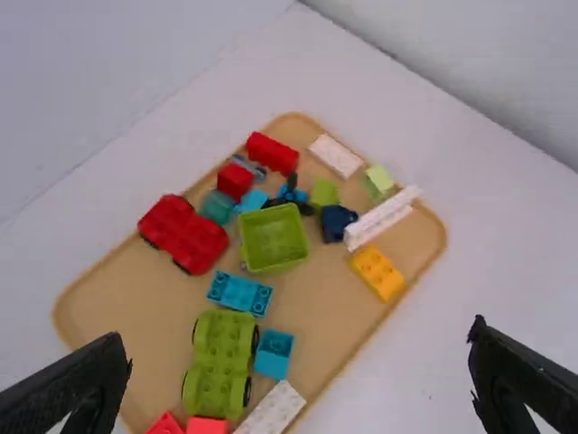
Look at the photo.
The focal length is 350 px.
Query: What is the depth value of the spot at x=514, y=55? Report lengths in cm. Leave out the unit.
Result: 43.3
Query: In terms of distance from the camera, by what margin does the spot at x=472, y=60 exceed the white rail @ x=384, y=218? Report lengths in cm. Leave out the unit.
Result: 9.2
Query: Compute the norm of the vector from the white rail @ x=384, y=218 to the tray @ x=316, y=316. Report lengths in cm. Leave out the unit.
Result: 12.7
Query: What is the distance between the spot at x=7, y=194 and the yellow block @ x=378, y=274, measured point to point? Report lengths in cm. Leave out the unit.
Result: 42.6
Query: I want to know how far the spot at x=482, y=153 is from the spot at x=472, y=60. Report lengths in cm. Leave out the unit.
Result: 12.8
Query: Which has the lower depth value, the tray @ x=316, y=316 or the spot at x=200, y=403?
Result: spot at x=200, y=403
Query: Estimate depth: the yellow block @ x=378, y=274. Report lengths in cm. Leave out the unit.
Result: 37.3
